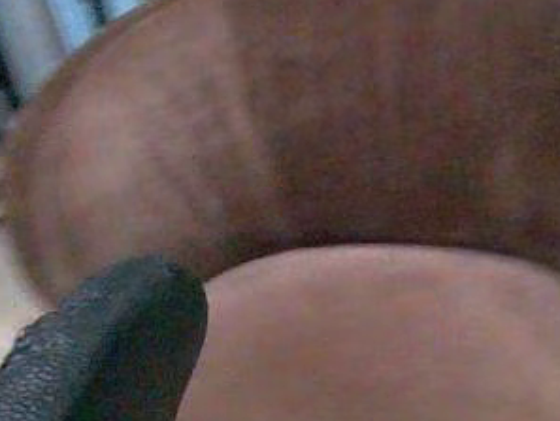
1. Tell which is farther away: the surface at [553, 370] or the surface at [83, 212].
The surface at [83, 212]
2. Tell which is farther away: the surface at [172, 229] or the surface at [442, 386].
The surface at [172, 229]
3. Tell which is farther away: the surface at [87, 391] or the surface at [464, 314].
The surface at [464, 314]
4. Judging from the image, how far is the surface at [421, 191] from the surface at [442, 386]? Roughly is fine.
29 cm
